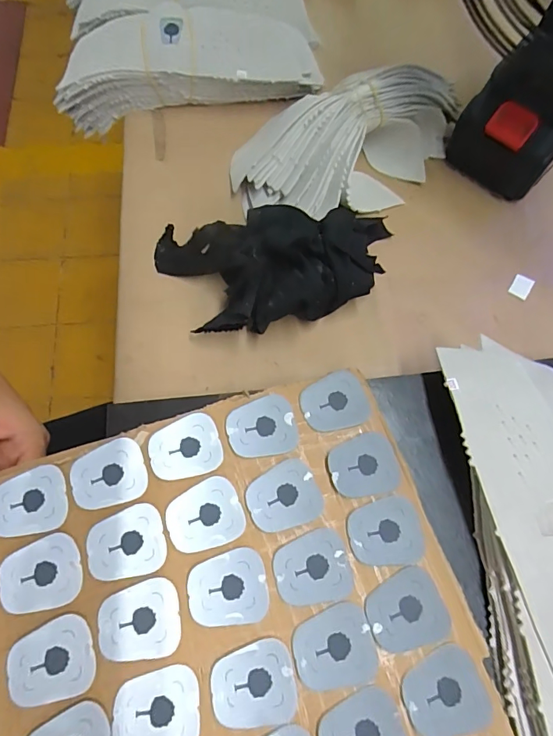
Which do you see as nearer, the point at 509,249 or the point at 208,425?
the point at 208,425

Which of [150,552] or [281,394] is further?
[281,394]

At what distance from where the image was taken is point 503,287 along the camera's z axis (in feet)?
1.082

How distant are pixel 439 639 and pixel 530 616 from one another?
0.143ft

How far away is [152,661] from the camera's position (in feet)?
0.692

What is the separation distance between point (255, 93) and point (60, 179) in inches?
45.98

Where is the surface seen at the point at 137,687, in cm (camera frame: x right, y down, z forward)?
(-6.5, 14.9, 20.7)

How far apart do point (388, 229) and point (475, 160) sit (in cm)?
9.5

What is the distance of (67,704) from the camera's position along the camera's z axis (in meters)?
0.204

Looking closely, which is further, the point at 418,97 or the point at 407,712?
the point at 418,97

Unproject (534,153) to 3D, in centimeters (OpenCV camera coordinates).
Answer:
(18.4, -15.4, 31.9)

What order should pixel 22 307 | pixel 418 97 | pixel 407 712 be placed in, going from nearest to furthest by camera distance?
pixel 407 712 < pixel 418 97 < pixel 22 307

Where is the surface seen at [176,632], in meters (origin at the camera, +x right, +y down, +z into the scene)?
(-0.048, 0.128, 0.215)

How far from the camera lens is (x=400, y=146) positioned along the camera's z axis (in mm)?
355

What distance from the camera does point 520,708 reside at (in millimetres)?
208

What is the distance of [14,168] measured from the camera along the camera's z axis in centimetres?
129.4

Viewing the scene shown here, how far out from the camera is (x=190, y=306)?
310mm

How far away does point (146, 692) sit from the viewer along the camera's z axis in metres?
0.207

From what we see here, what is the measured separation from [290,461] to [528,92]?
0.968 feet

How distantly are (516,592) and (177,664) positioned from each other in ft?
0.543

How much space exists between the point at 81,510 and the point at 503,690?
0.226 meters

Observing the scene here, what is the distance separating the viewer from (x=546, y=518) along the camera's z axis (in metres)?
0.223

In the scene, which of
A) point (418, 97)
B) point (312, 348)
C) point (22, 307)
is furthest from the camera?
point (22, 307)
